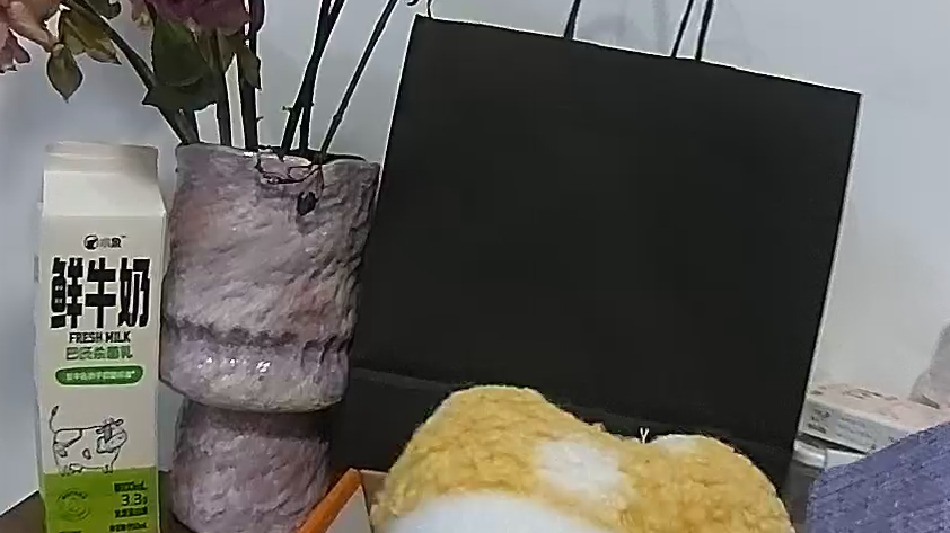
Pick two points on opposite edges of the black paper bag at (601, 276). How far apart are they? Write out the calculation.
Actual size ≈ 25.1 cm
Endpoints: (369, 236), (820, 315)
Size in pixels = √((820 − 369)² + (315 − 236)²) = 458 px
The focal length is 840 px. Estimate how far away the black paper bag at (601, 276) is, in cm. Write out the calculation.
Depth = focal length × actual size ÷ size in pixels = 840 × 25.1 ÷ 458 = 46.0 cm
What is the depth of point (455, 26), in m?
0.436
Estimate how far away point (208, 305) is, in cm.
45.0
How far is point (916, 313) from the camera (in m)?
0.550
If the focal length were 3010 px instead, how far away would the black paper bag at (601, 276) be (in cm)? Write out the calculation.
Depth = focal length × actual size ÷ size in pixels = 3010 × 25.1 ÷ 458 = 165.0 cm
